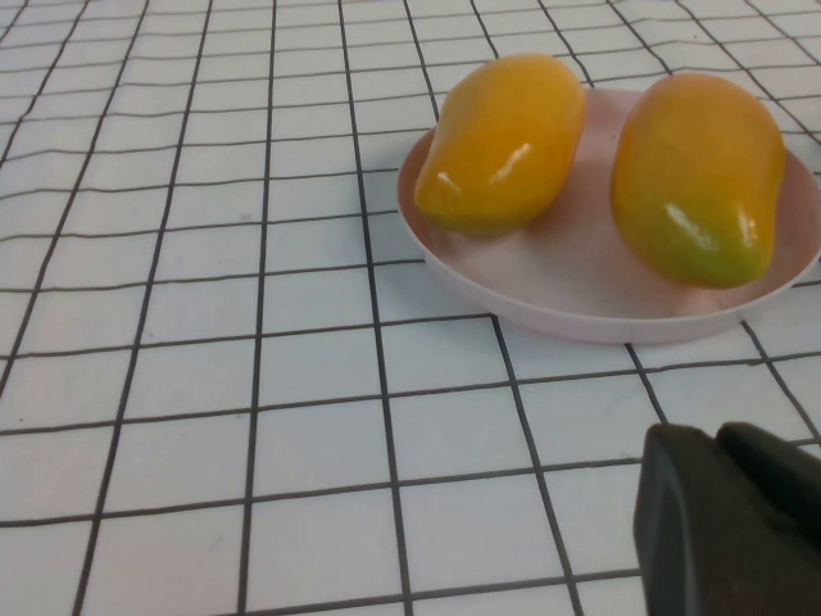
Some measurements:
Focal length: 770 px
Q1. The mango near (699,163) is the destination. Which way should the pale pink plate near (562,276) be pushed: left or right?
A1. Right.

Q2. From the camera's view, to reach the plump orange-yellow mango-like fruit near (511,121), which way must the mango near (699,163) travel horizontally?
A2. Left.

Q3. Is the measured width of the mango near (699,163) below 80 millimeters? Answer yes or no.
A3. Yes.

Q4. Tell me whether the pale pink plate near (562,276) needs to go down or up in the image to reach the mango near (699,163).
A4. Up.

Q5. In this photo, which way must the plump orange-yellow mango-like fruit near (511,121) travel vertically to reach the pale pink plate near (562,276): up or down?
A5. Down.

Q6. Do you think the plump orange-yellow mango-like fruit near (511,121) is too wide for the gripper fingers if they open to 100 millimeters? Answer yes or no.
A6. No.

